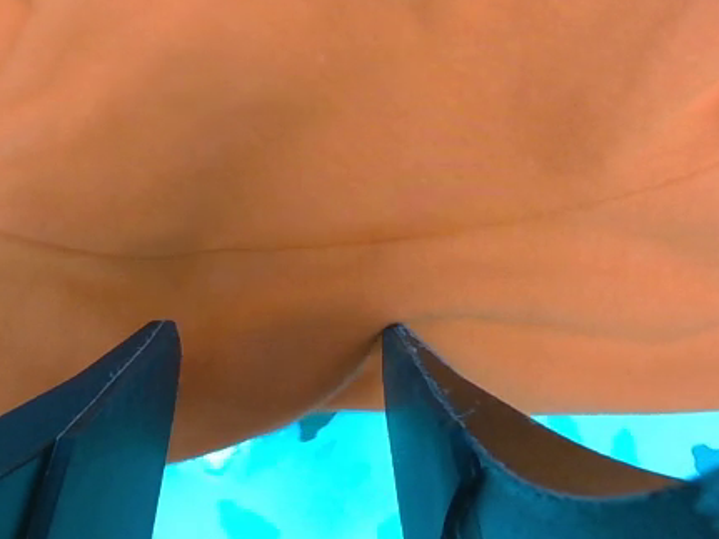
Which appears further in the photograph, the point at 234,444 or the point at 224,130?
the point at 234,444

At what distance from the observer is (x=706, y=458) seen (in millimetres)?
205

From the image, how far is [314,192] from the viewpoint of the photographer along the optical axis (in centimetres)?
15.7

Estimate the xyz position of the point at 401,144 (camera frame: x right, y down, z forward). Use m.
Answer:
(0.010, -0.030, 0.157)

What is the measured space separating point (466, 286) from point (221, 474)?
8.5cm

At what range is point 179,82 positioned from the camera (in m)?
0.14

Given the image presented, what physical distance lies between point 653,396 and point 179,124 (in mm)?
148

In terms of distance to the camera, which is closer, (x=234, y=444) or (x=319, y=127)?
(x=319, y=127)

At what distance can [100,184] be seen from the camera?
0.478 ft

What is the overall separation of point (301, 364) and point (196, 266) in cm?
3.7

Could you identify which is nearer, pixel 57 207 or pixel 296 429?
pixel 57 207

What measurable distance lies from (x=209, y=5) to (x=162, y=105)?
25mm

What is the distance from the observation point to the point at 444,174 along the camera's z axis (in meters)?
0.16

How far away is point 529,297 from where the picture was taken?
17.1 centimetres

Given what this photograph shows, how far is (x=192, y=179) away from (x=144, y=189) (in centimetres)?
1.1

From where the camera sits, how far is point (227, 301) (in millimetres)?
161

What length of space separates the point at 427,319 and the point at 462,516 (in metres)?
0.09

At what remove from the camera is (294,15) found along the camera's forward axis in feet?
0.48

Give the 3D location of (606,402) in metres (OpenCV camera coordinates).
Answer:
(0.069, 0.037, 0.189)

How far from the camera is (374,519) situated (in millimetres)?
193

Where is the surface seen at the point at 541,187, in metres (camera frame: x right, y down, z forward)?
(0.045, -0.021, 0.165)
